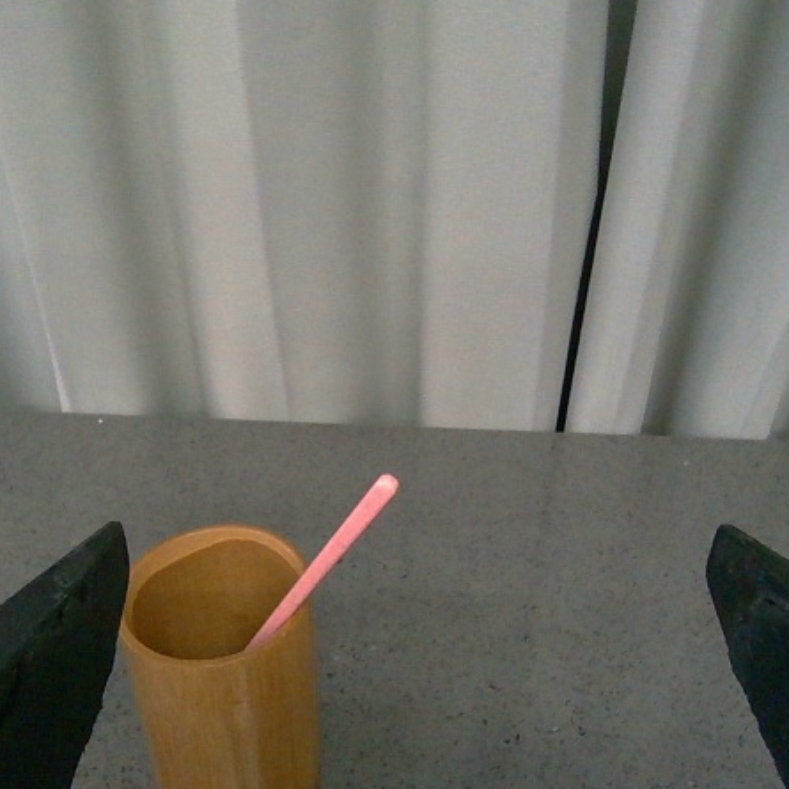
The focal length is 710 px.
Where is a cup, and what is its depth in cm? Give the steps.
Pixel: (229, 713)
Edge pixels: (129, 667), (315, 661)
Apparent size = √((315 - 129)² + (667 - 661)²) = 186 px
Physical size ≈ 7.6 cm
Distance = focal length × physical size / apparent size = 710 × 7.6 / 186 = 29.0 cm
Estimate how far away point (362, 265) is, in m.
0.587
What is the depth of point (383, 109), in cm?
53.0
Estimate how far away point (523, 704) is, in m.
0.393
